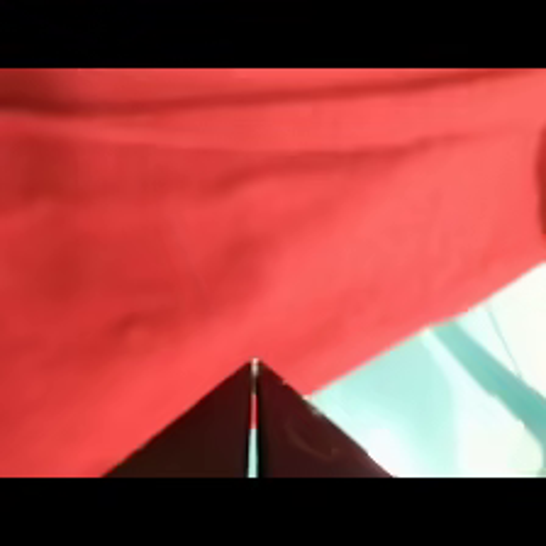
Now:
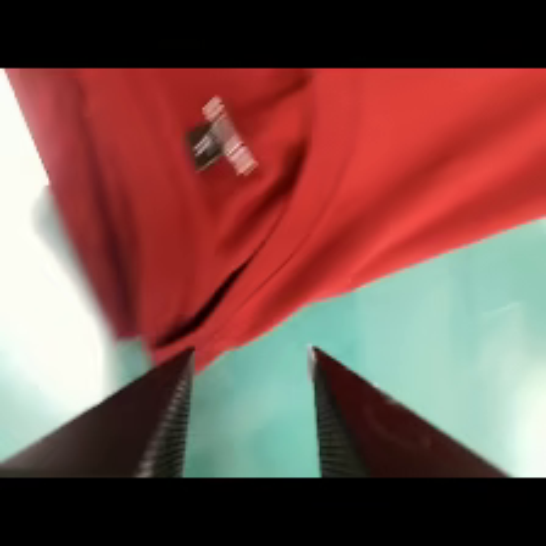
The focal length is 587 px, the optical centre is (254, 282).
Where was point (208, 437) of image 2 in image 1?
out of view
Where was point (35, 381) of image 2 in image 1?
out of view
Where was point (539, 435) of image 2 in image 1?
out of view
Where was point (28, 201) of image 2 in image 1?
out of view
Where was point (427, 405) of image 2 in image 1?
out of view
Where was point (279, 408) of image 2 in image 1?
out of view
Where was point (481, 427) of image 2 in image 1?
out of view
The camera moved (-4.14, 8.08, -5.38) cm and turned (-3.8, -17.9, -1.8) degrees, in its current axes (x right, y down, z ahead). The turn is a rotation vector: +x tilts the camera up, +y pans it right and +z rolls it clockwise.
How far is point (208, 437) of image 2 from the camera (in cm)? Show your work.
Same point in image 1: out of view, so can't triangulate
Depth by eye ≈ 34.3 cm
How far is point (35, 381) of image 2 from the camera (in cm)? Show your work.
Same point in image 1: out of view, so can't triangulate
Depth by eye ≈ 31.1 cm
